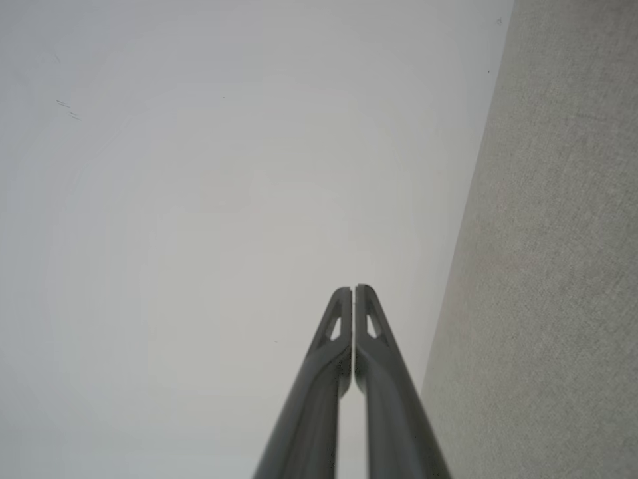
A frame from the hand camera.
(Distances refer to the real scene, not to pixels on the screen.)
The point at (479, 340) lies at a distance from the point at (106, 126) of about 60.5 cm.
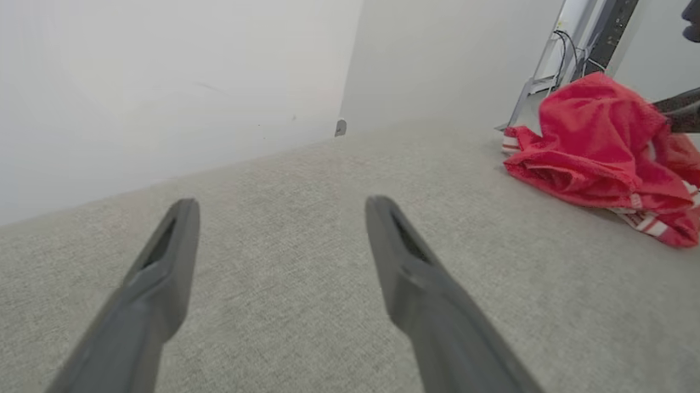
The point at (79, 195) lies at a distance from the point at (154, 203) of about 19.3 cm.
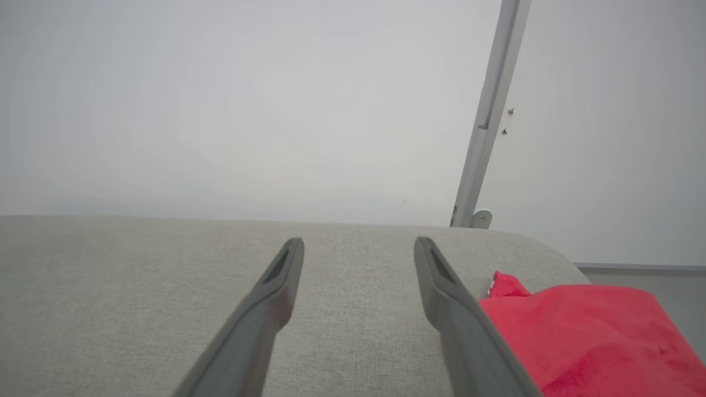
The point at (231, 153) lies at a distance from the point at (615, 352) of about 57.3 cm.
